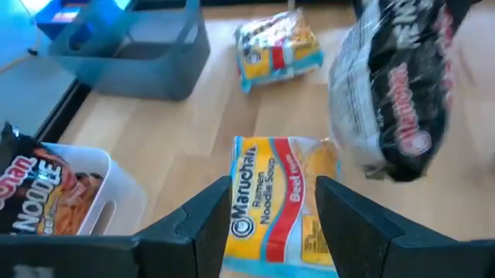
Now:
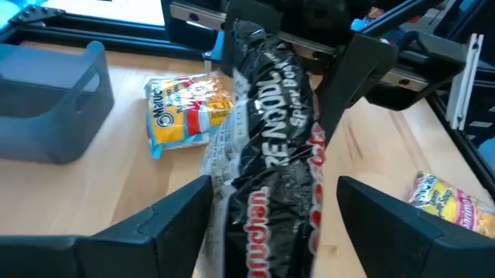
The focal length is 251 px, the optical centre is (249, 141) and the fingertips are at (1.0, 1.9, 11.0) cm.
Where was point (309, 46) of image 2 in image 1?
out of view
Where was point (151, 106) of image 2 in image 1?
[241, 48]
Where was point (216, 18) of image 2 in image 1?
out of view
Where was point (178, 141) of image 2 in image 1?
[265, 76]
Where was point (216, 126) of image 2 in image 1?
[300, 58]
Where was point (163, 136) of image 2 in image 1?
[252, 72]
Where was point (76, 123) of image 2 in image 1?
[184, 66]
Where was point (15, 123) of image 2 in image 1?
[141, 65]
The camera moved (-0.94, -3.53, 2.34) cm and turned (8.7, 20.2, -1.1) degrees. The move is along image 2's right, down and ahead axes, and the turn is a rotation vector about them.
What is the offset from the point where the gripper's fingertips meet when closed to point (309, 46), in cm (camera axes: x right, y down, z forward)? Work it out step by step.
In image 1: out of view, so can't triangulate
Depth by eye ≈ 15.8 cm
Right of the camera = (x − centre x) × depth ÷ focal length = (309 − 249) × 15.8 ÷ 251 = 3.8 cm
Down from the camera = (y − centre y) × depth ÷ focal length = (46 − 141) × 15.8 ÷ 251 = -6.0 cm
Offset = (right, down, depth) − fingertips = (3.8, -6.0, 15.8) − (1.0, 1.9, 11.0) = (2.8, -7.9, 4.8) cm
Would closing now pinch that exact spot? no
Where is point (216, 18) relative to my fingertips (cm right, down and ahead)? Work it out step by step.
In image 1: out of view, so can't triangulate
Depth by eye ≈ 15.6 cm
Right of the camera ≈ -2.1 cm
Down from the camera ≈ -7.8 cm
Offset = (right, down, depth) − fingertips = (-2.1, -7.8, 15.6) − (1.0, 1.9, 11.0) = (-3.1, -9.7, 4.6) cm
Would closing now pinch that exact spot? no
